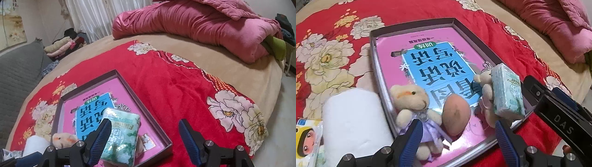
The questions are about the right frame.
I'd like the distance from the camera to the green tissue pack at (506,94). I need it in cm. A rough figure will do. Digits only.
18
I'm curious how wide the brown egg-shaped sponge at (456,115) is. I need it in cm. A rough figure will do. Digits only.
4
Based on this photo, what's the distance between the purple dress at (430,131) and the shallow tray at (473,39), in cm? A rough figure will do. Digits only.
24
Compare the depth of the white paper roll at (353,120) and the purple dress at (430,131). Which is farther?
purple dress
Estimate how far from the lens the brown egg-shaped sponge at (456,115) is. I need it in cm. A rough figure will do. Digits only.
17
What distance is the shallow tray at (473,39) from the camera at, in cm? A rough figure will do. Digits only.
32
